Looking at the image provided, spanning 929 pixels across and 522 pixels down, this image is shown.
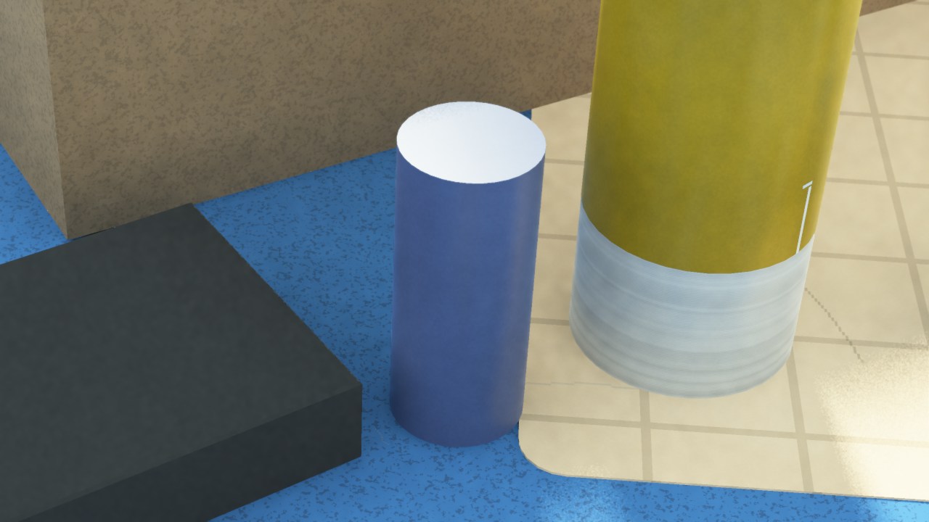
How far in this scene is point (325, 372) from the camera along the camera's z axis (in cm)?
42.4

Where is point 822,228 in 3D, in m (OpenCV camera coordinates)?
(0.104, -0.009, 0.522)

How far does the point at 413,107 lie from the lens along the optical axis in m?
0.541

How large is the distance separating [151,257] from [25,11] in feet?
0.246

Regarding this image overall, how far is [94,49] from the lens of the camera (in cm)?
47.2

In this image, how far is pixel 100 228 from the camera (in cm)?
50.4

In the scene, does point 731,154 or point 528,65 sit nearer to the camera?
point 731,154

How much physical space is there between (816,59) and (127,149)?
194mm

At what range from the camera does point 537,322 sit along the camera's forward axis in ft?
1.579

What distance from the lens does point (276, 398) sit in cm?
41.6

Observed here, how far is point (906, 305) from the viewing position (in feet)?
1.623

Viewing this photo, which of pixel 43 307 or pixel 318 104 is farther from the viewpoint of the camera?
pixel 318 104

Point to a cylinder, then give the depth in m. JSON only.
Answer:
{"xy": [464, 270], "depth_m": 0.408}

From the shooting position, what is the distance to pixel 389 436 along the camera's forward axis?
44.4cm

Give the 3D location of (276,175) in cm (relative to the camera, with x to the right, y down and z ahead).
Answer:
(-5.5, -2.5, 52.7)

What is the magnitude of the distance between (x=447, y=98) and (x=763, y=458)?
6.38 inches

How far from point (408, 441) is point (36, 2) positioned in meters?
0.147

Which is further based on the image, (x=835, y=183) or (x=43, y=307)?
(x=835, y=183)
